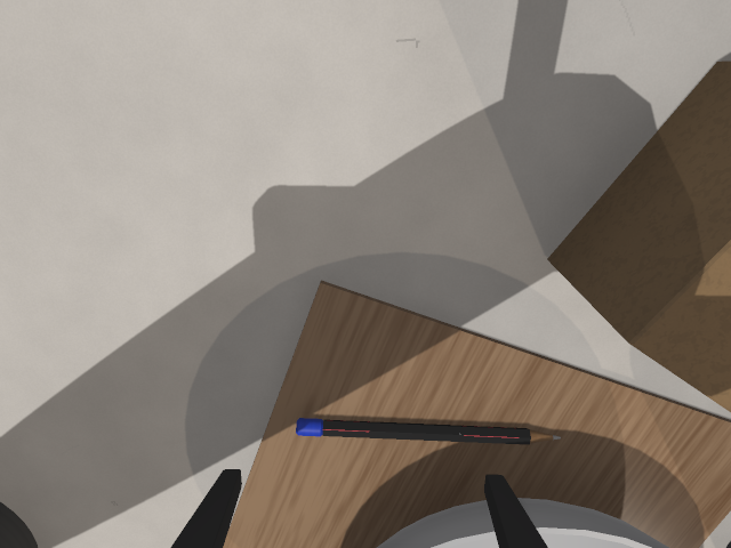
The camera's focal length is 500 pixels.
Guess how far pixel <127, 90> is from the lens.
Pixel <127, 90> sits about 18 centimetres away.
Guess how far pixel <383, 235> is from the lens.
Pixel <383, 235> sits about 20 centimetres away.
Guess how far the pencil at <419, 432> is from the lens.
The pencil at <419, 432> sits about 23 centimetres away.
